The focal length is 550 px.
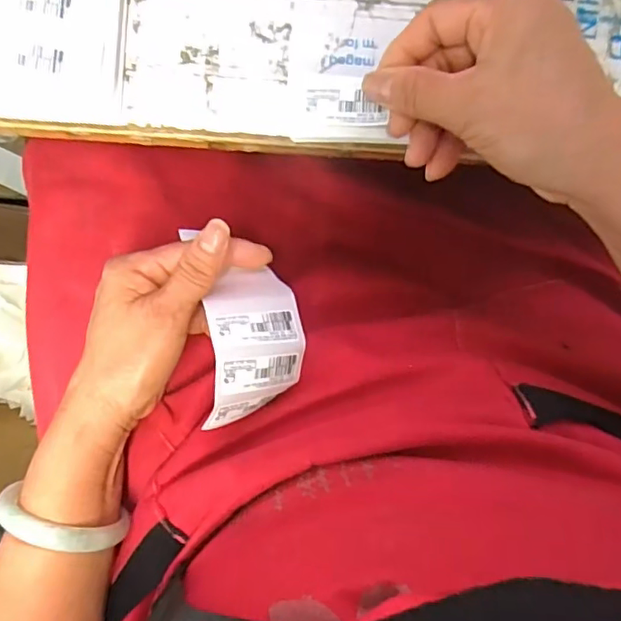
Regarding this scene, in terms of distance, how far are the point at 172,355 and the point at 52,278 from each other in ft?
0.48

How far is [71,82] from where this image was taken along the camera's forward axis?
27.6 centimetres

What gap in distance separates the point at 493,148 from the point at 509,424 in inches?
5.10

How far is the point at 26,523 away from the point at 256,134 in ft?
0.78

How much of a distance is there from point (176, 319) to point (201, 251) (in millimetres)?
39

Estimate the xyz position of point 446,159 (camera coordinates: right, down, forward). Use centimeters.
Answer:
(7.0, -7.7, 28.1)

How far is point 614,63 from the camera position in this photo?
318 mm

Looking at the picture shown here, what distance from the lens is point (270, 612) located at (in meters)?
0.21

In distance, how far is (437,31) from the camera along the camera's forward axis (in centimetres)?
25.8

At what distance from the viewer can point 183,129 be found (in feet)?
1.00

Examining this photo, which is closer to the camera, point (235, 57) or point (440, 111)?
point (440, 111)

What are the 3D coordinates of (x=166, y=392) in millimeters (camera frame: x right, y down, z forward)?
(-88, 50, 334)

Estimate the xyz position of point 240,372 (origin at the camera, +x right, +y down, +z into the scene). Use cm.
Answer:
(-3.6, 3.2, 28.3)

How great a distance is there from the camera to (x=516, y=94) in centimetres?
22.3

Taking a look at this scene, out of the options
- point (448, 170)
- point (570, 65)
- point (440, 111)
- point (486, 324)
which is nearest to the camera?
point (570, 65)

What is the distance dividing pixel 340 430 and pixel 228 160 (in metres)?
0.25

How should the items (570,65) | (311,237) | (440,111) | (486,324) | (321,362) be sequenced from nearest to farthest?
1. (570,65)
2. (440,111)
3. (321,362)
4. (486,324)
5. (311,237)

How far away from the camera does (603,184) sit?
0.713ft

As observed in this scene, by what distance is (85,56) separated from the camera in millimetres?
276

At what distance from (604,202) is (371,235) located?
0.21 meters

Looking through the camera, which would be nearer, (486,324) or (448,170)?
(448,170)

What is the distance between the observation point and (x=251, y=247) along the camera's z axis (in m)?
0.33

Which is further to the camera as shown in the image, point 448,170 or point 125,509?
point 125,509
